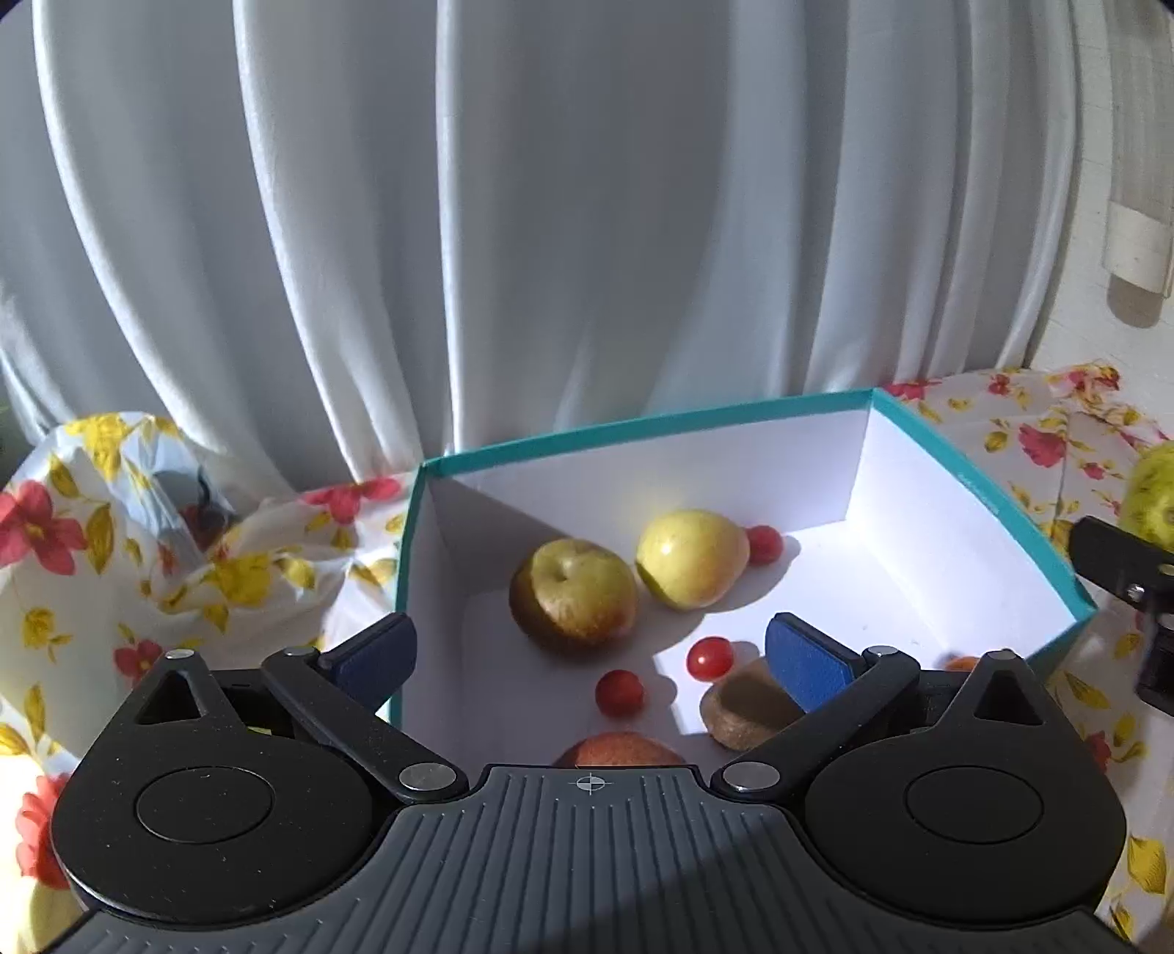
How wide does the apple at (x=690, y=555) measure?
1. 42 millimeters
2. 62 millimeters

2. 62 millimeters

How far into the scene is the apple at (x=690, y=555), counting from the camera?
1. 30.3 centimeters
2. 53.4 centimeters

1. 30.3 centimeters

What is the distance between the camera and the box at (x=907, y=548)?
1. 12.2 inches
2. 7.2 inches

1. 12.2 inches

